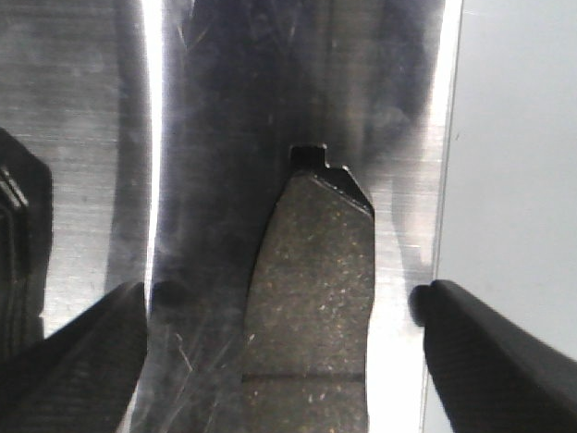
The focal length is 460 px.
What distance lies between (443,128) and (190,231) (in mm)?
78

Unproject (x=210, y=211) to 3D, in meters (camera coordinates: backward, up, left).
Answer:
(-0.134, 0.002, 0.023)

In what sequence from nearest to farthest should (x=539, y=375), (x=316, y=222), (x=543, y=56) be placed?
(x=539, y=375), (x=316, y=222), (x=543, y=56)

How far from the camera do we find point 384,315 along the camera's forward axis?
138 mm

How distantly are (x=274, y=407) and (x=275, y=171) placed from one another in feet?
0.213

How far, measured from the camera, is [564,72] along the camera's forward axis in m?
0.143

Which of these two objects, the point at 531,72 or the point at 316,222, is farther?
the point at 531,72

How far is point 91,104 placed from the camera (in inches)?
5.11

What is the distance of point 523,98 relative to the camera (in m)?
0.143

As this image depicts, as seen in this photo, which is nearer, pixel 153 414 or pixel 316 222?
pixel 316 222

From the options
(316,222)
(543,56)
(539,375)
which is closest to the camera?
(539,375)

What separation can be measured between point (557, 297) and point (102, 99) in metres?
0.155

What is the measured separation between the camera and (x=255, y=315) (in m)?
0.124

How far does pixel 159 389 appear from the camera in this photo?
0.471 feet

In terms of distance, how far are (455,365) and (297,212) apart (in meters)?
0.051

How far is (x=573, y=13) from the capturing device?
141 mm

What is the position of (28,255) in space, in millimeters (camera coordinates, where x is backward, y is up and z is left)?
(-129, -11, 73)

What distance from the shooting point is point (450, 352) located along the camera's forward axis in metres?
0.103

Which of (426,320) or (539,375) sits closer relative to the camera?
(539,375)

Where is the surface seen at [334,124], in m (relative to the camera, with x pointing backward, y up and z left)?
(-0.128, 0.026, -0.013)

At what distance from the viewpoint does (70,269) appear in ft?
0.448

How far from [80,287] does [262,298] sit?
0.057 metres

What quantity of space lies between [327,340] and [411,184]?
0.160ft
